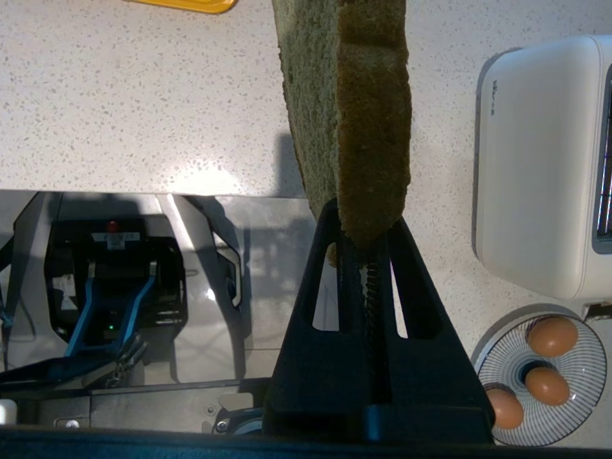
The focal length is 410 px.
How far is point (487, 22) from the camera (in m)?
0.438
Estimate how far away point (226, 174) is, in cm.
42.0
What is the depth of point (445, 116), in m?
0.449
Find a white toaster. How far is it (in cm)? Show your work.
Position in the image: (547, 166)
Edge pixels: (595, 300), (601, 35)
Size in pixels = √((601 - 595)² + (300 - 35)²) = 265 px
True size ≈ 20.5 cm
Distance = focal length × true size / size in pixels = 410 × 20.5 / 265 = 31.7 cm
